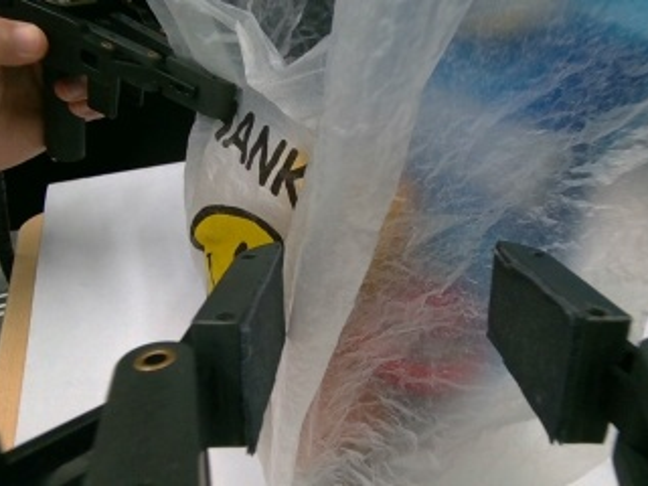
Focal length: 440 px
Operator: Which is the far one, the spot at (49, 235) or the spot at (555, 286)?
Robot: The spot at (49, 235), I'd say.
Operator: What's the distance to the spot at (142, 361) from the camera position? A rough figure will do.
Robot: It's 7 centimetres away.
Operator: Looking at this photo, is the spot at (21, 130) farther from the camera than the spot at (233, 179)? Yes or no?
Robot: yes
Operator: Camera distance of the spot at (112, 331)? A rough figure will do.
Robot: Approximately 31 centimetres.
